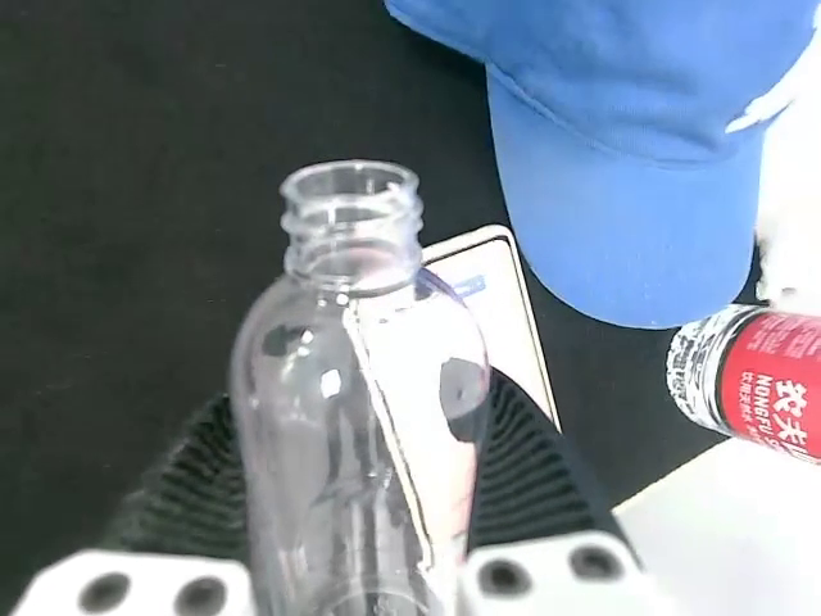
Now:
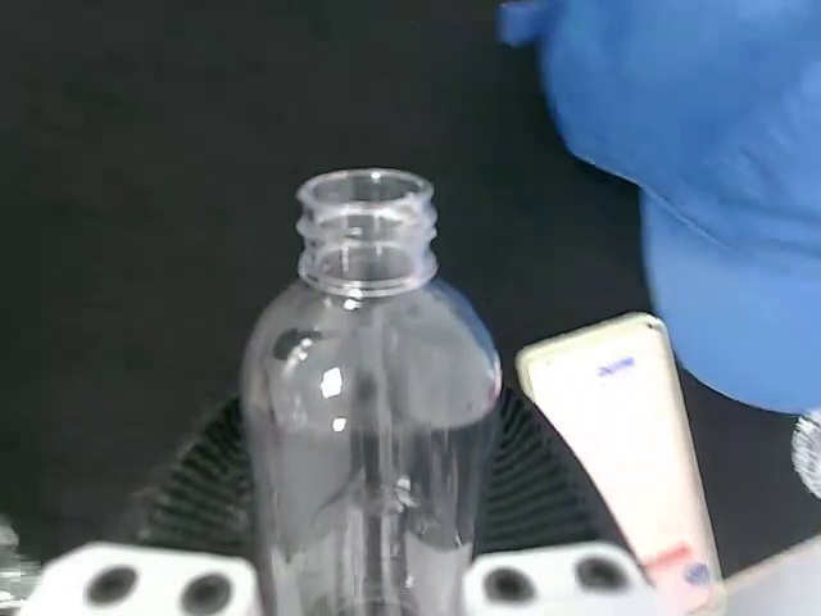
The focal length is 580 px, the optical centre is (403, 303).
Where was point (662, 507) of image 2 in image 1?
hidden
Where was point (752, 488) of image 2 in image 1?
[619, 414]
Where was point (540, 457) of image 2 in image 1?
on the gripper
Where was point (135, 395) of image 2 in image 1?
out of view
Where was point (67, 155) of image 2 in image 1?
out of view
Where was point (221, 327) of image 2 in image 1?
out of view
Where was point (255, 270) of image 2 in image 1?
out of view
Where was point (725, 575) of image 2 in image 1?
hidden
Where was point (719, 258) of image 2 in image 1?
[573, 146]
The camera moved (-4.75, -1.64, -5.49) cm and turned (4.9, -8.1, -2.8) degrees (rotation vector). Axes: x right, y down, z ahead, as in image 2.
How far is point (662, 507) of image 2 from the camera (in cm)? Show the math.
Same point in image 1: hidden, so can't triangulate
Depth ~ 29.4 cm
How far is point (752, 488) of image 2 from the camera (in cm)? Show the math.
Same point in image 1: (619, 414)
Lens distortion: small
Without the rotation = (619, 414) rotated by (-4.9, 8.1, 2.8) degrees = (717, 489)
Disparity in x = 717 - 752 = -35 px
Pixels from centre = 717 - 403 = 314 px
Depth = (focal length * move right - pixels from centre * move ahead) / disparity = (580 * (-4.75) - 314 * (-5.49)) / (-35) = (-2755 - (-1723.86)) / (-35) = -1031.14 / (-35) = 29.5 cm
